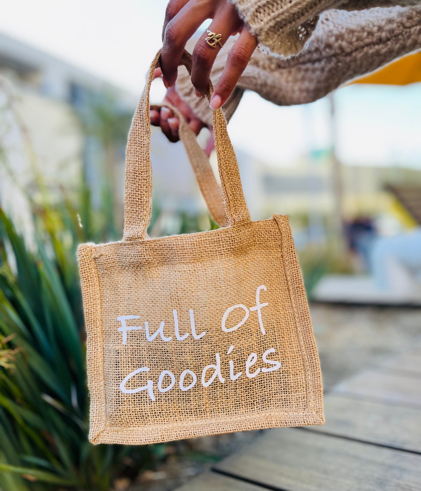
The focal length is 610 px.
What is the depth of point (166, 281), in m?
0.49
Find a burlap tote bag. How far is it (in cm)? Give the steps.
Location: (195, 315)
Opposite edges: (157, 56), (210, 433)
Size in pixels = √((210 − 157)² + (433 − 56)²) = 381 px
Physical size ≈ 30.5 cm
Depth = focal length × physical size ÷ size in pixels = 610 × 30.5 ÷ 381 = 48.8 cm
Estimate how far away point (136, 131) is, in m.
0.49
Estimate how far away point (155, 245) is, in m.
0.49
